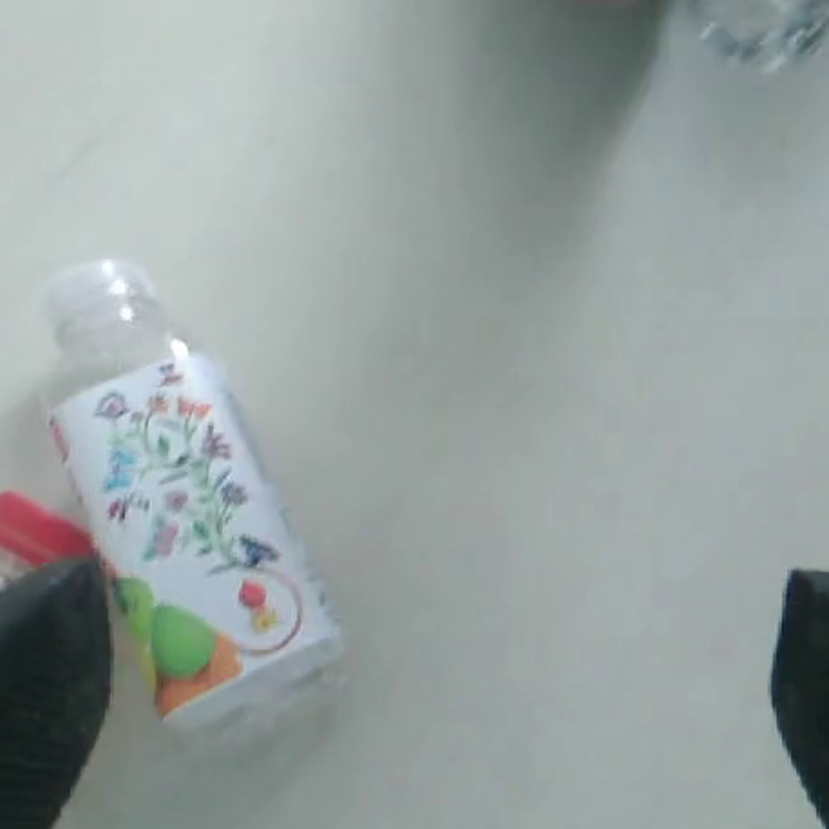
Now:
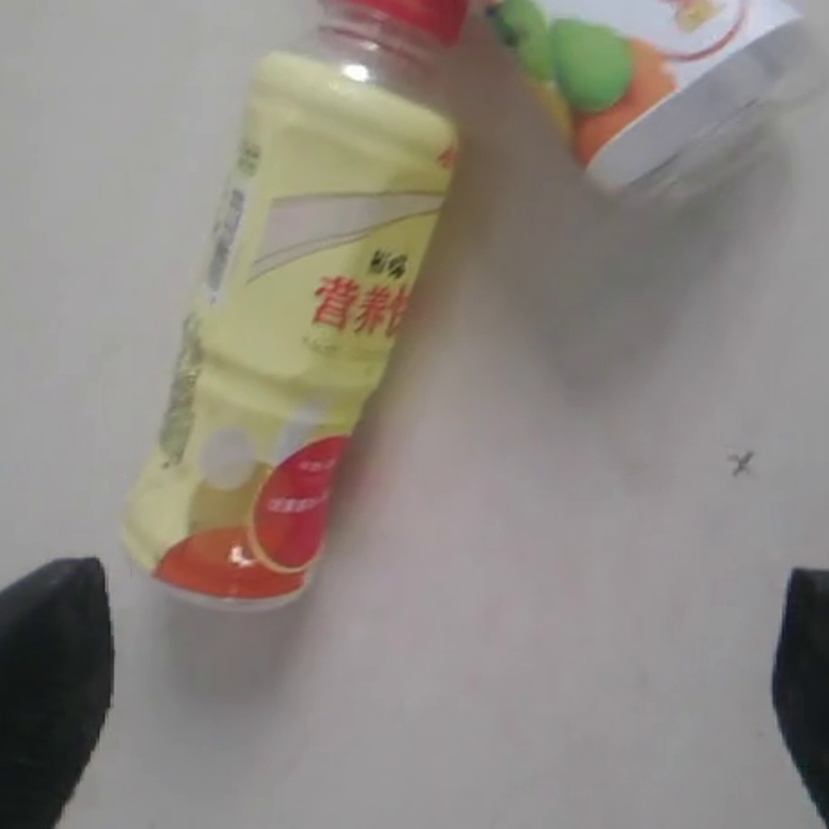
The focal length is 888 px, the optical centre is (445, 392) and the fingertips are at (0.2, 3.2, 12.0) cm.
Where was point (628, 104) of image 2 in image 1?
[205, 678]
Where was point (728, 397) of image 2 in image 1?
out of view
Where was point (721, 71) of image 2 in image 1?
[278, 665]
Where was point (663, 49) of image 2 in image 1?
[238, 643]
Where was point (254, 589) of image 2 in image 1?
out of view
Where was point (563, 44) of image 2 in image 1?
[163, 624]
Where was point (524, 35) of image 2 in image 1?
[134, 605]
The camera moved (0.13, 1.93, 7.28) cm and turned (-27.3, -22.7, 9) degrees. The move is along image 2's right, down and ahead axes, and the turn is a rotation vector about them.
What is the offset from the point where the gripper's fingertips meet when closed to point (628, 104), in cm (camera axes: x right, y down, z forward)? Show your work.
Match in image 1: (205, 678)
Lens distortion: small
Corrected for the turn = (205, 678) rotated by (27.3, 22.7, -9) degrees = (582, 243)
Shift in y = 243 - 104 = 139 px
Pixels from centre = 243 - 392 = -149 px
Depth = (focal length × move down - pixels from centre × move ahead) / shift = (888 × 1.93 - (-149) × 7.28) / 139 = (1713.84 - (-1084.72)) / 139 = 2798.56 / 139 = 20.1 cm
Right of the camera = (x - centre x) × depth / focal length = (628 - 445) × 20.1 / 888 = 4.1 cm
Down from the camera = (y - centre y) × depth / focal length = (104 - 392) × 20.1 / 888 = -6.5 cm
From the fingertips = (right, down, depth) - fingertips = (4.1, -6.5, 20.1) - (0.2, 3.2, 12.0) = (3.9, -9.7, 8.1) cm
Between the fingers? no
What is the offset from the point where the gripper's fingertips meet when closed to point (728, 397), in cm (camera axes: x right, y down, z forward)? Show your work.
Match in image 1: out of view, so can't triangulate
Depth by eye ≈ 26.8 cm
Right of the camera = (x - centre x) × depth / focal length = (728 - 445) × 26.8 / 888 = 8.5 cm
Down from the camera = (y - centre y) × depth / focal length = (397 - 392) × 26.8 / 888 = 0.2 cm
From the fingertips = (right, down, depth) - fingertips = (8.5, 0.2, 26.8) - (0.2, 3.2, 12.0) = (8.3, -3.0, 14.8) cm
Between the fingers? no
